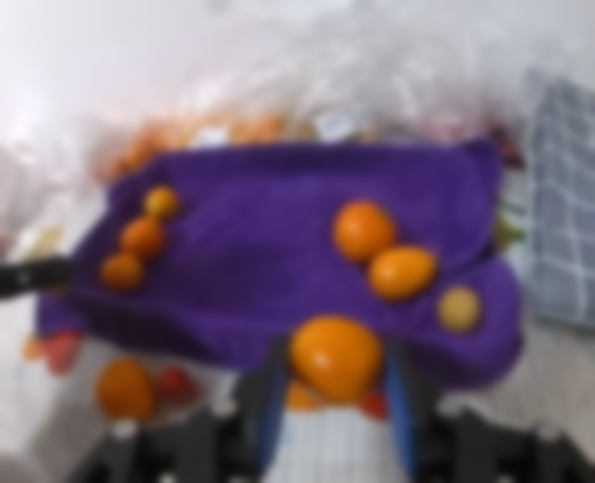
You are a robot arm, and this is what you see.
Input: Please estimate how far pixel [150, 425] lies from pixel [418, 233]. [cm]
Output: I get 23.2 centimetres.
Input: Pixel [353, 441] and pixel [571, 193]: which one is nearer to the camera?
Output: Pixel [353, 441].
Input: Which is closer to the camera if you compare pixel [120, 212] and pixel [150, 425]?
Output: Looks like pixel [150, 425].
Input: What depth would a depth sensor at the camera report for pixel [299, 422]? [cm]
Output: It's roughly 16.0 centimetres from the lens.
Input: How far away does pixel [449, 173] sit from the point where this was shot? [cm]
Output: Maybe 26.7 centimetres.
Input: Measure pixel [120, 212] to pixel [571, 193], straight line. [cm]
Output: Close to 41.8 centimetres.
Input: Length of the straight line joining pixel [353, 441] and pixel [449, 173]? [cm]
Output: That's roughly 22.8 centimetres.
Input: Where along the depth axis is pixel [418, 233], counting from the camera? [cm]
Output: It's 24.5 centimetres away.
